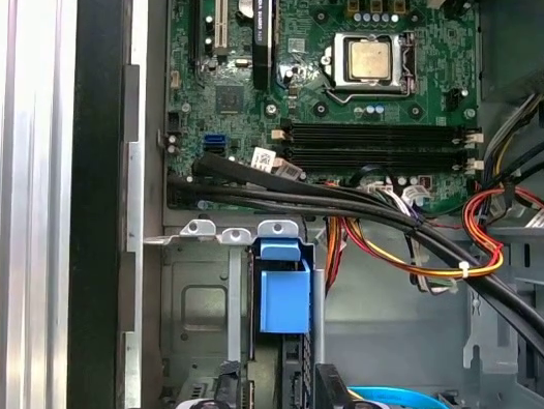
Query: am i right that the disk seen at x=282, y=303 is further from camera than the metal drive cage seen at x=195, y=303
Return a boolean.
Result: false
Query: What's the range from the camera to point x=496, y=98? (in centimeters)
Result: 33.5
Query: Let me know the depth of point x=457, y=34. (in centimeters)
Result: 33.6
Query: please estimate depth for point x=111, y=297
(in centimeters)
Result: 15.3
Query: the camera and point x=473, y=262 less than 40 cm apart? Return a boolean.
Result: true
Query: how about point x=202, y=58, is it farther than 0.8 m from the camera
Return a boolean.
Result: false
